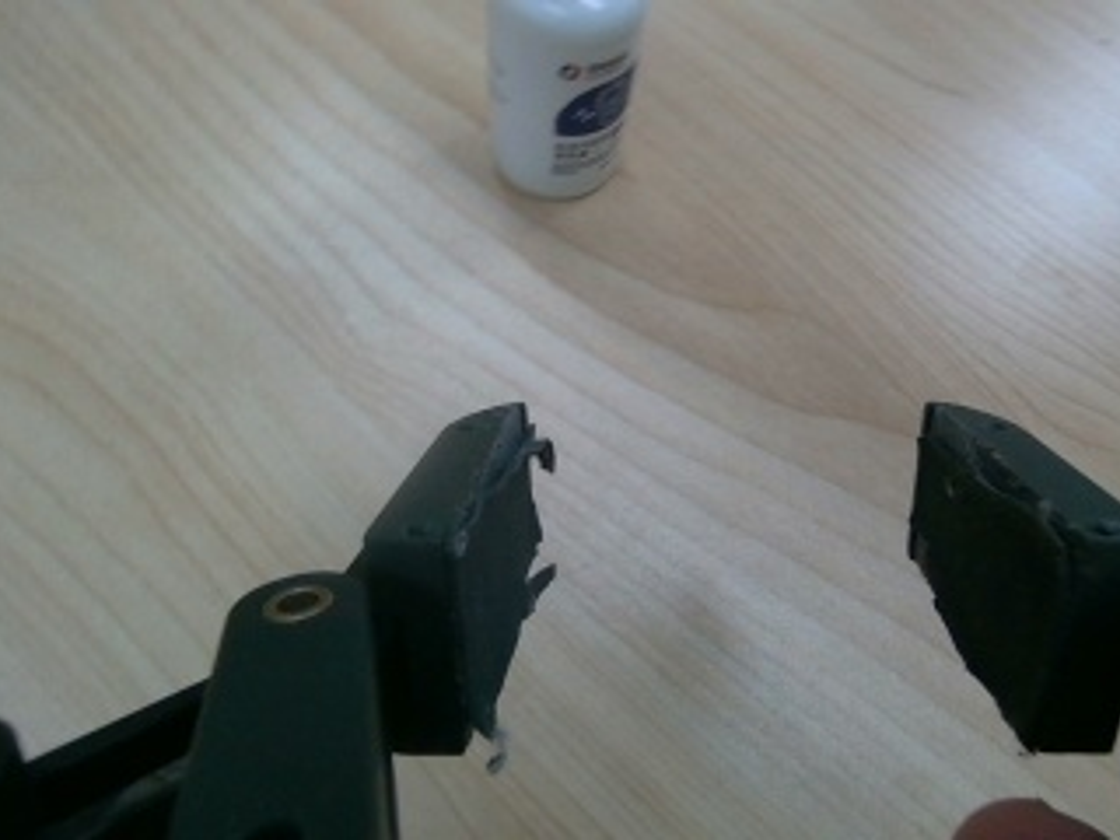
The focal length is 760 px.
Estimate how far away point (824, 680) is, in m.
0.152
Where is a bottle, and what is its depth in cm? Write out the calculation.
Position in the image: (568, 96)
Edge pixels: (491, 99), (628, 99)
Span in pixels = 628 - 491 = 137 px
Real span ~ 2.9 cm
Depth = focal length * real span / span in pixels = 760 * 2.9 / 137 = 16.1 cm
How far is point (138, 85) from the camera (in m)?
0.173
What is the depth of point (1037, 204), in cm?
20.8
